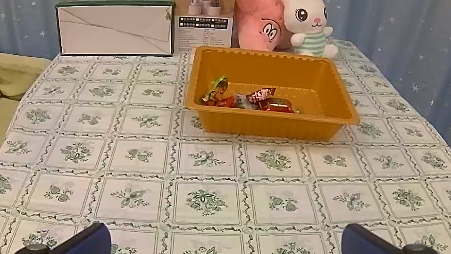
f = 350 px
The pink plush at pixel <260, 28> won't move. To reach it, does the orange tray at pixel <313, 85> go up or down in the image?
Answer: up
In terms of width, is the orange tray at pixel <313, 85> larger than 0.4 meters?
Answer: no
To get the orange tray at pixel <313, 85> to the horizontal middle of the wrist-camera image, which way does it need to be moved sideways?
Answer: left
